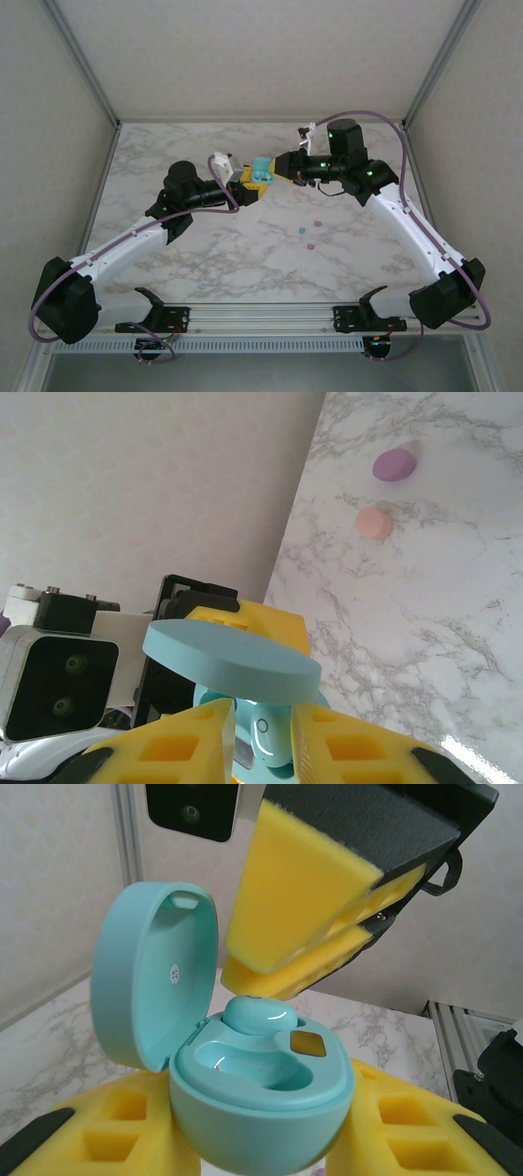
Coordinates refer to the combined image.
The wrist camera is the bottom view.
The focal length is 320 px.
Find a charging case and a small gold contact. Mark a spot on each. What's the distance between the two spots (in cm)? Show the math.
Charging case: at (262, 1094), depth ≈ 5.3 cm
Small gold contact: at (308, 1043), depth ≈ 7.9 cm
Offset in the image plane ≈ 1.2 cm
Depth offset = 7.9 − 5.3 = 2.6 cm
Distance = √(offset in the image plane² + depth offset²) = √(1.2² + 2.6²) = 2.9 cm
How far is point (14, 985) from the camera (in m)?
0.561
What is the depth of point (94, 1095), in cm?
6.5
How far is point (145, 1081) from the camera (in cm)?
7.1
